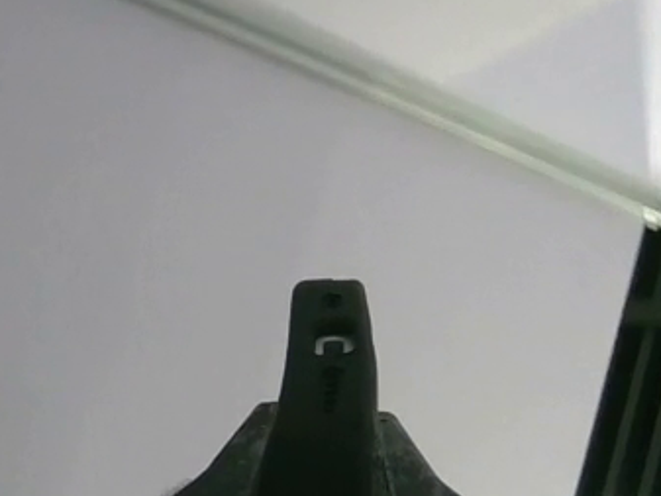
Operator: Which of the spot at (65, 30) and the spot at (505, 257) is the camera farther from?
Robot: The spot at (505, 257).
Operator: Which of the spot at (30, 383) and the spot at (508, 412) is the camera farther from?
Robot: The spot at (508, 412).
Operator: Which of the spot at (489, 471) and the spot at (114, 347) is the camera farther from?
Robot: The spot at (489, 471).
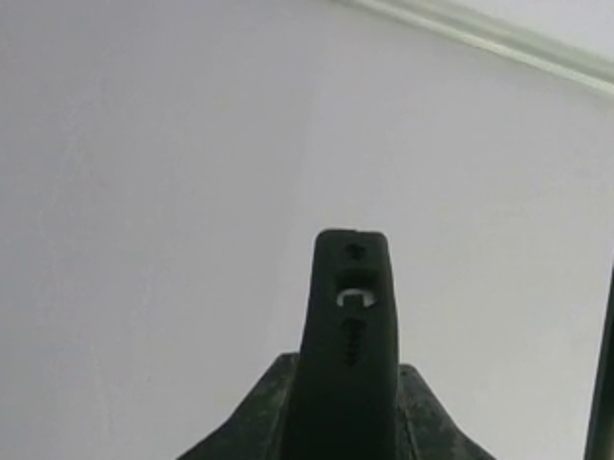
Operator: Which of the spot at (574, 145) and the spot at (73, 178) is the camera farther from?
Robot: The spot at (574, 145).
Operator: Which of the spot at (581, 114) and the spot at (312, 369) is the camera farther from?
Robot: The spot at (581, 114).
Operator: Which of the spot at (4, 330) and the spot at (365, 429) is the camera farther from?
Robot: The spot at (4, 330).
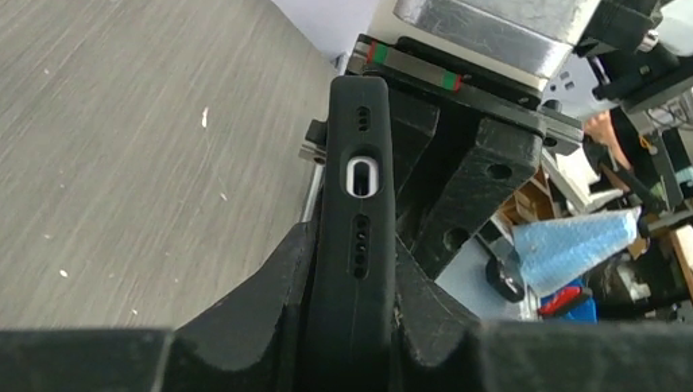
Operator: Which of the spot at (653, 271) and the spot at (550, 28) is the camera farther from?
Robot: The spot at (653, 271).
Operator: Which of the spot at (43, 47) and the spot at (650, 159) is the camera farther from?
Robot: The spot at (650, 159).
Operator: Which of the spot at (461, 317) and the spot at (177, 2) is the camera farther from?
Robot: The spot at (177, 2).
